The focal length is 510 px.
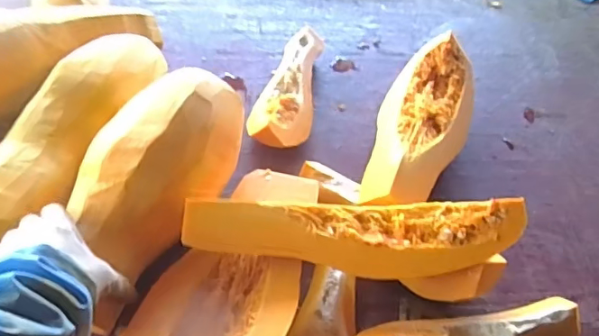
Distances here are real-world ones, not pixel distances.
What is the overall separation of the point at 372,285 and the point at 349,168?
191 mm

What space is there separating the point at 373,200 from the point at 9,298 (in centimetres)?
37.4

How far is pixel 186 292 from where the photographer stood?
0.524 metres

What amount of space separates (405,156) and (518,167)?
0.685 ft

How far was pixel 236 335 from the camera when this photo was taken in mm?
482

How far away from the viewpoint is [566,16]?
1034 mm

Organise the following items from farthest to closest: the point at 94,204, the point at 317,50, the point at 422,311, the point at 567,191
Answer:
the point at 317,50
the point at 567,191
the point at 422,311
the point at 94,204

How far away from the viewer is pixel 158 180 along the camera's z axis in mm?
539

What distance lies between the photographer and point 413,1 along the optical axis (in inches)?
40.73

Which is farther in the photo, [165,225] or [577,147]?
[577,147]

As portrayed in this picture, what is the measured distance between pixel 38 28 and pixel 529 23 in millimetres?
866

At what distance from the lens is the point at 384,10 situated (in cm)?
100.9

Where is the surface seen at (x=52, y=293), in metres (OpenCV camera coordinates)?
(-0.187, 0.096, 0.391)

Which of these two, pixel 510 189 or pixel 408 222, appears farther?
pixel 510 189

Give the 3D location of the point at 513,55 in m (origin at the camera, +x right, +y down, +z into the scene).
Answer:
(0.390, -0.205, 0.927)

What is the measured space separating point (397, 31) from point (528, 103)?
27.5cm

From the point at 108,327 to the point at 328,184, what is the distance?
30.6 centimetres

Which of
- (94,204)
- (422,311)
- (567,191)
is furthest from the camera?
(567,191)

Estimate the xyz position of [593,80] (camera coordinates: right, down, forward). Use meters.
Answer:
(0.520, -0.155, 0.896)

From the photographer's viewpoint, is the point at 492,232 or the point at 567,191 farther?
the point at 567,191

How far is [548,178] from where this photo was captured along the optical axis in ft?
2.386

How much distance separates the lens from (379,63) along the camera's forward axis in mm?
896

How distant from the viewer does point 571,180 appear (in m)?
0.739
